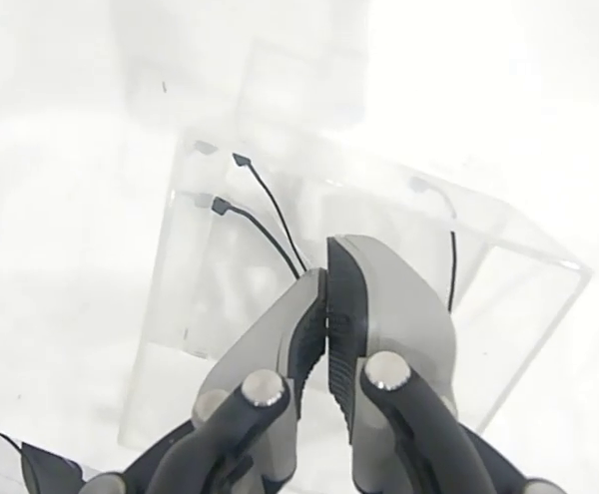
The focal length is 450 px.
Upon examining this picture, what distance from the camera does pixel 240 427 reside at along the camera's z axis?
3.12 inches

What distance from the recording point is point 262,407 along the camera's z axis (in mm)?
82

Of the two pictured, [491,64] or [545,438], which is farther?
[545,438]

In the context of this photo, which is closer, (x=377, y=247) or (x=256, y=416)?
(x=256, y=416)

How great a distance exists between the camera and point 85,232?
14.7cm

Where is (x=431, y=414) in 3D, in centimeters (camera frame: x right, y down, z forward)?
(2.4, 3.1, 7.8)

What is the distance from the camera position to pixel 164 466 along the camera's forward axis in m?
0.074

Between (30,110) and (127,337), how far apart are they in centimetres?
7.9

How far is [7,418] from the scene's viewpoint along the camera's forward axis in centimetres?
18.2

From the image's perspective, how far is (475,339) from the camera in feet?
0.491

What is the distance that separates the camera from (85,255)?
0.150m

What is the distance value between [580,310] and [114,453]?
187 mm

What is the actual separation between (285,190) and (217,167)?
0.021 metres

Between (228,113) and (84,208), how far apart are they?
0.056 metres

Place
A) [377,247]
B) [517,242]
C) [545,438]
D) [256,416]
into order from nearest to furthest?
[256,416], [377,247], [517,242], [545,438]

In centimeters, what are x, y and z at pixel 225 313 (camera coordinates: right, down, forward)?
(-2.5, 2.3, 15.4)

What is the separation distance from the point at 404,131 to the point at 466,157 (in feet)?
0.065

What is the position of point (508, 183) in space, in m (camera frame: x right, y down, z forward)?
(0.062, -0.019, 0.128)

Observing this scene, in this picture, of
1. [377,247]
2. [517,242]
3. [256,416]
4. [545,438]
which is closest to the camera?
[256,416]

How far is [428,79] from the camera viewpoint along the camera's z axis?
0.120 metres

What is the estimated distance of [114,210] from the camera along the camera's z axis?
0.143m

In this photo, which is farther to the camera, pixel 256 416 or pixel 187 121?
pixel 187 121

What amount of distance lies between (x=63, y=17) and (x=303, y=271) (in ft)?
0.315
